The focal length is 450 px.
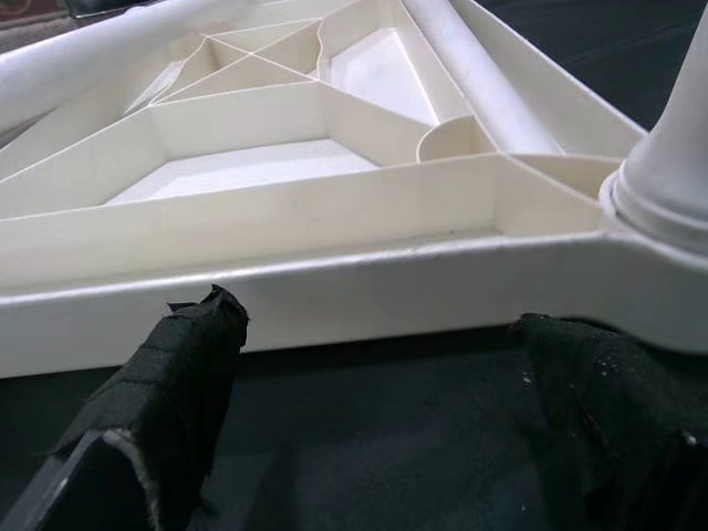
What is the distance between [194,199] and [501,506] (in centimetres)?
12.3

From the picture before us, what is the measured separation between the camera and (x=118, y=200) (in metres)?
0.224

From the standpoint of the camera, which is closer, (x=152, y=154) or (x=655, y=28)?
(x=152, y=154)

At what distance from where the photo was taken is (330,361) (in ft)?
0.461

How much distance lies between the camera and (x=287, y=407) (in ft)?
0.431

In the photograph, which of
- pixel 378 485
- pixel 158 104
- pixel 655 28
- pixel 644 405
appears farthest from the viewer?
pixel 655 28

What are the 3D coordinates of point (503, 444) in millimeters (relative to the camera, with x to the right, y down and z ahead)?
(38, 47, 118)

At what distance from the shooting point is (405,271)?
11.9 centimetres

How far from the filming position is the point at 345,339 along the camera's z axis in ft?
0.453

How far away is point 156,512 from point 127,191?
203 mm

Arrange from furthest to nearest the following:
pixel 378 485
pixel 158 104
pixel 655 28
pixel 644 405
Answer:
pixel 655 28, pixel 158 104, pixel 378 485, pixel 644 405

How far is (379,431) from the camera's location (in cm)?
12.2

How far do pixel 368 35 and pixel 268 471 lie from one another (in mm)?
360

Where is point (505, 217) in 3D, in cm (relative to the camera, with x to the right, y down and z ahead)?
(4.9, -1.6, 15.1)

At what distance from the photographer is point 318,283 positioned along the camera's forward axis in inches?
4.77

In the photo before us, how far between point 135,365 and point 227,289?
4.9 centimetres

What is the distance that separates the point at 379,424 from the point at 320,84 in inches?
6.96

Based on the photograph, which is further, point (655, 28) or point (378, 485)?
point (655, 28)

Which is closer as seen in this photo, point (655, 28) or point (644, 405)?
point (644, 405)

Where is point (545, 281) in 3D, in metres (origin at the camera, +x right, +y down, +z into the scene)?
(0.046, 0.004, 0.112)

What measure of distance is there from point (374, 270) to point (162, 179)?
16.9 cm

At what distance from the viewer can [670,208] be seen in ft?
0.339

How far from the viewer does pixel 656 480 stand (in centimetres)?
6.0
